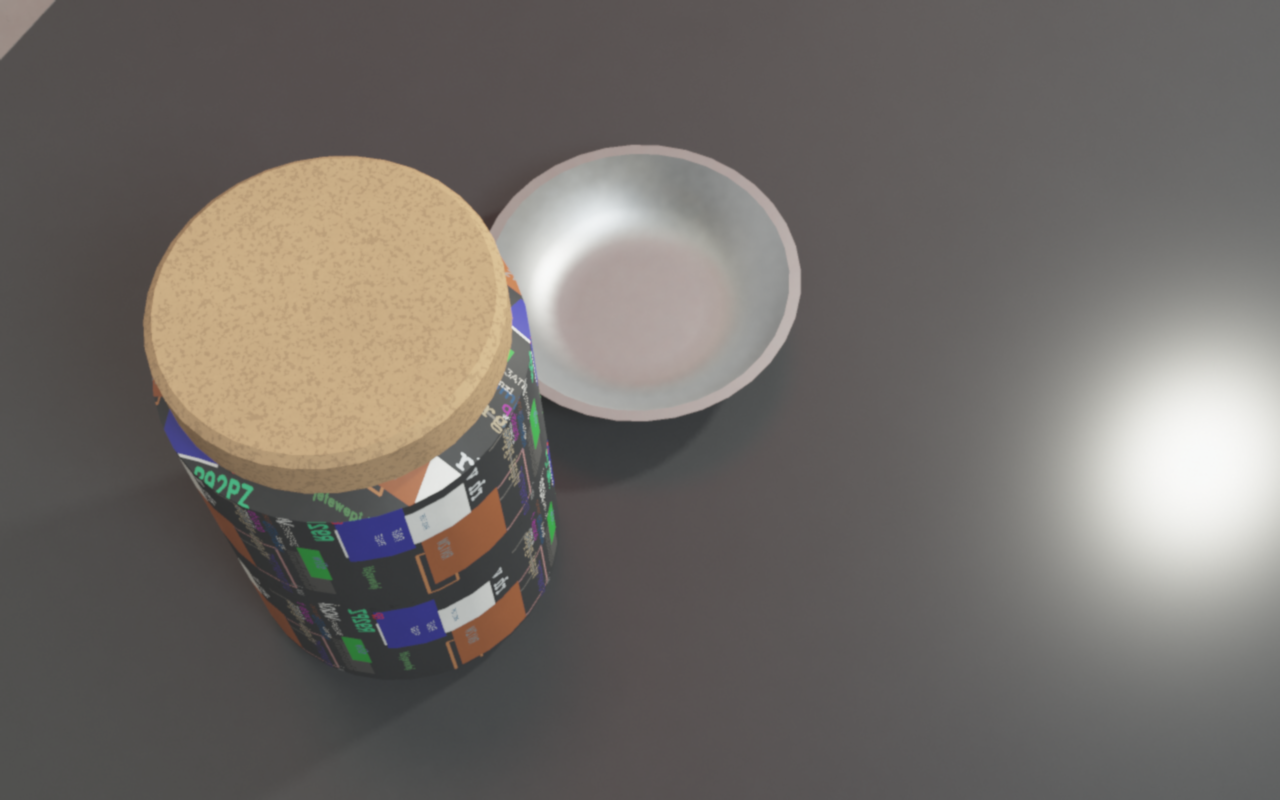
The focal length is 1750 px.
Out of the surface at (266, 449) and the surface at (598, 292), closest to the camera is the surface at (266, 449).
Looking at the bowl at pixel (648, 280) and the jar at pixel (360, 411), what sits nearer the lens is the jar.
The surface at (447, 483) has a depth from the camera of 14 inches.
Comparing the surface at (303, 346) with the surface at (969, 656), the nearer to the camera is the surface at (303, 346).
Seen from the camera, of the surface at (194, 285) and the surface at (1184, 17) the further one is the surface at (1184, 17).
The segment joining the surface at (266, 449) and the bowl at pixel (648, 280) has a length of 7 inches.
